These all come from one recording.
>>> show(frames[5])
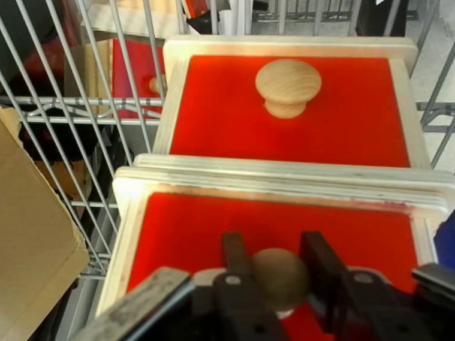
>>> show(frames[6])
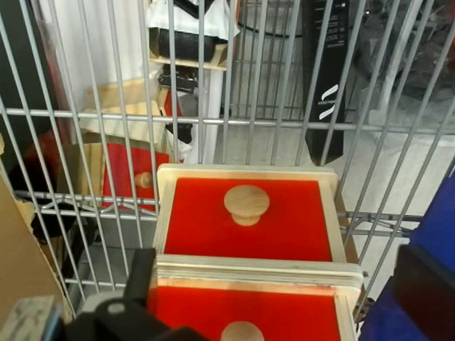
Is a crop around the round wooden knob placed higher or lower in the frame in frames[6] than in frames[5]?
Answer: lower
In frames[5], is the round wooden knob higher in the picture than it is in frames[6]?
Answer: yes
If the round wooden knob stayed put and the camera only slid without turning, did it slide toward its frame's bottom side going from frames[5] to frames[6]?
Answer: no
